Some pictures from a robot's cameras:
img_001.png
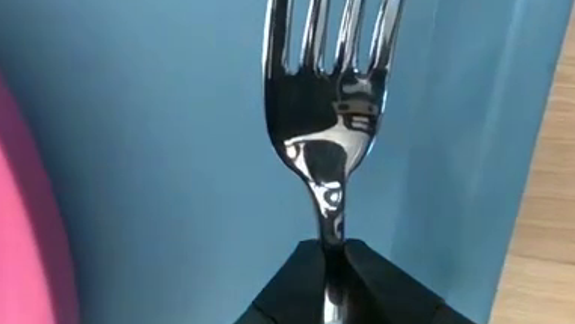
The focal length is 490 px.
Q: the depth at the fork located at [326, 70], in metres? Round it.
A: 0.09 meters
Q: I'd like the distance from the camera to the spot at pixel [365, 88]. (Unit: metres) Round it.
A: 0.09 meters
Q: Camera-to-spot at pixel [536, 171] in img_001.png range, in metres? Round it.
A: 0.11 meters
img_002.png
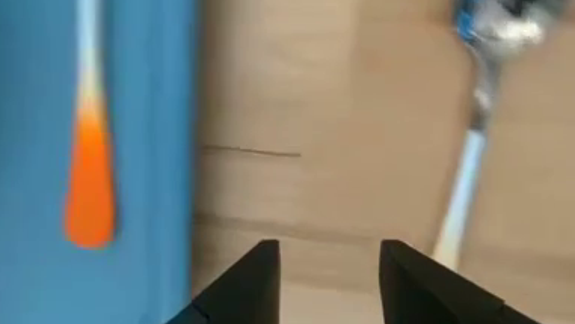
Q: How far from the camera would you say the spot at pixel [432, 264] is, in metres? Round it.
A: 0.09 meters
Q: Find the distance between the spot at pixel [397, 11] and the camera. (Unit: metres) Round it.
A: 0.16 meters
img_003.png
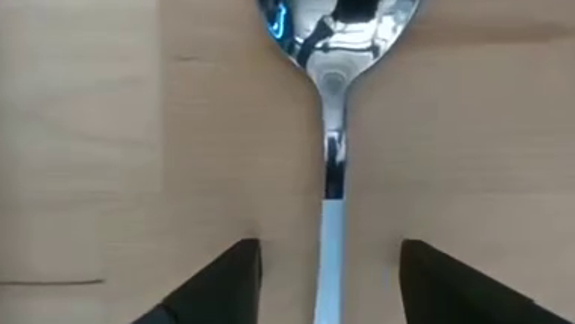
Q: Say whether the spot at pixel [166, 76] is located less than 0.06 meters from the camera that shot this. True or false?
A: False
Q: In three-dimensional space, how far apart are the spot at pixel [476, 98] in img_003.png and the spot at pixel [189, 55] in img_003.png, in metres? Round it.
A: 0.06 meters
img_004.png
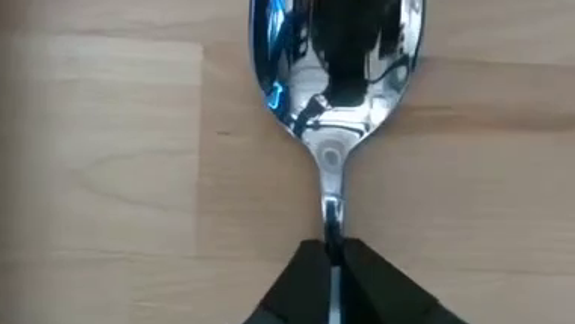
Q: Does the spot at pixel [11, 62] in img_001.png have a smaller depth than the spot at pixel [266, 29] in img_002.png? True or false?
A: True
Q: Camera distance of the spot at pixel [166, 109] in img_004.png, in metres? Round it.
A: 0.10 meters
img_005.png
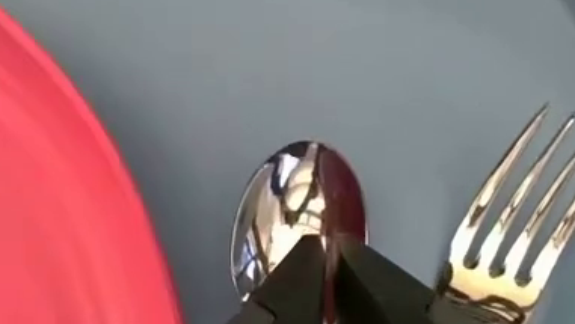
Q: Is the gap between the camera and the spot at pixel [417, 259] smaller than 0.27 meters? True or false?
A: True
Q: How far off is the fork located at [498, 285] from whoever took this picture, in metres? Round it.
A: 0.12 meters
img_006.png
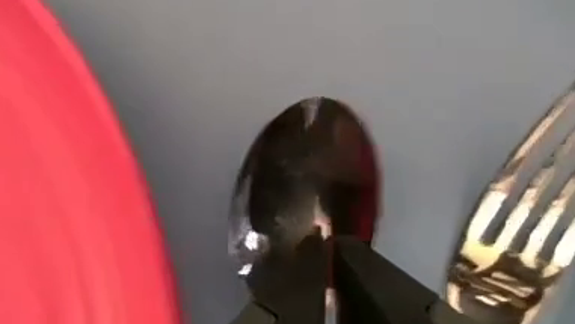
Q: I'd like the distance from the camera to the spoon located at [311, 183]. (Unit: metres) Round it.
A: 0.11 meters
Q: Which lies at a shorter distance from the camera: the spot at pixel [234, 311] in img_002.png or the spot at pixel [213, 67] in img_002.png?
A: The spot at pixel [234, 311] in img_002.png
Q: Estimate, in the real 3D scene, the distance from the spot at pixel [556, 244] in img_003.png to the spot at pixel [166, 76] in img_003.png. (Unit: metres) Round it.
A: 0.09 meters
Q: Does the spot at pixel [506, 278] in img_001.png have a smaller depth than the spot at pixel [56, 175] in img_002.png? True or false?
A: True
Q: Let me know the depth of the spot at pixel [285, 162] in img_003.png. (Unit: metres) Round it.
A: 0.10 meters
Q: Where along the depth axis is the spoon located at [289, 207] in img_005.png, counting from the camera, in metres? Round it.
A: 0.10 meters
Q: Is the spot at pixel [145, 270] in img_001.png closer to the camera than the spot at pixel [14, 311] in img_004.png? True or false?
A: False
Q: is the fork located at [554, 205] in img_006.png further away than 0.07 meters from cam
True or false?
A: True
